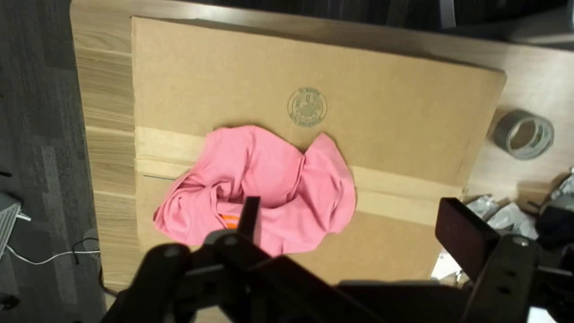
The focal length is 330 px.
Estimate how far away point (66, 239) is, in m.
1.867
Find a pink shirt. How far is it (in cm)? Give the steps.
Position in the image: (276, 179)
Opposite edges: (175, 180), (355, 201)
Size in the image = √((355 − 175)² + (201 − 180)²) = 181 px
Real size ≈ 25.7 cm
Depth = focal length × real size ÷ size in the image = 330 × 25.7 ÷ 181 = 46.9 cm
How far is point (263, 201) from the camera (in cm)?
45.3
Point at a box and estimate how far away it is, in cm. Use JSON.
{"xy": [403, 112], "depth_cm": 41.9}
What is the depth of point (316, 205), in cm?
44.7
